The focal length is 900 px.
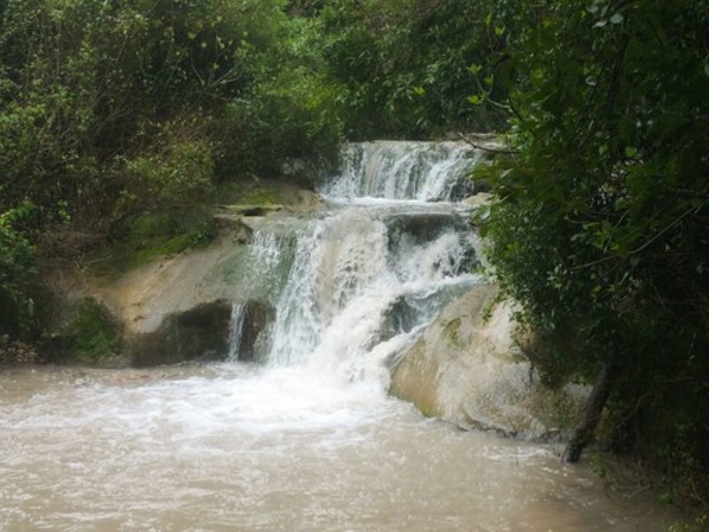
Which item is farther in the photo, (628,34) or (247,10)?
(247,10)

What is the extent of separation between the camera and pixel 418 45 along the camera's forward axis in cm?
745

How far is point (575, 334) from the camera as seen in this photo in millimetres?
6868

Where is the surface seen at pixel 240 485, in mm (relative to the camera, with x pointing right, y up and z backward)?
(-831, -1597, -6554)

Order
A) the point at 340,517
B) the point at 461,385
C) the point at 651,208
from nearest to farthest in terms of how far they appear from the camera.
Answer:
the point at 651,208 < the point at 340,517 < the point at 461,385

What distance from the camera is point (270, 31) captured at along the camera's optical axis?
15.3 meters

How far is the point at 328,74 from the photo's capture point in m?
8.54

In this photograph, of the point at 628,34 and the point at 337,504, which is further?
the point at 337,504

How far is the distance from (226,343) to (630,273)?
283 inches

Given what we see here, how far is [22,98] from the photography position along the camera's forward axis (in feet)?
41.2

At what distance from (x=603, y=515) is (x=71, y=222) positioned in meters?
8.67

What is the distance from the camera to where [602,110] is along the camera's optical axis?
3542 millimetres

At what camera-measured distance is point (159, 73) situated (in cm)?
1379

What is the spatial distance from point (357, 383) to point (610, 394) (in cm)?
348

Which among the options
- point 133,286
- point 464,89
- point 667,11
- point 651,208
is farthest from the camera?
point 133,286

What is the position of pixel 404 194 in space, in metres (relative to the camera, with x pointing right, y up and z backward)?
(0.88, 1.25, -15.79)

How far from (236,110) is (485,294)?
5.99 m

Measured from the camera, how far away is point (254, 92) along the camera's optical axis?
556 inches

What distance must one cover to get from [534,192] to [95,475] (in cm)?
449

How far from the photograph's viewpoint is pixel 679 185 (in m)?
3.63

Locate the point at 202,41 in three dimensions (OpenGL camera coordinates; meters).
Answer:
(-2.42, 3.58, -14.33)

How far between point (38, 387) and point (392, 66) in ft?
17.6
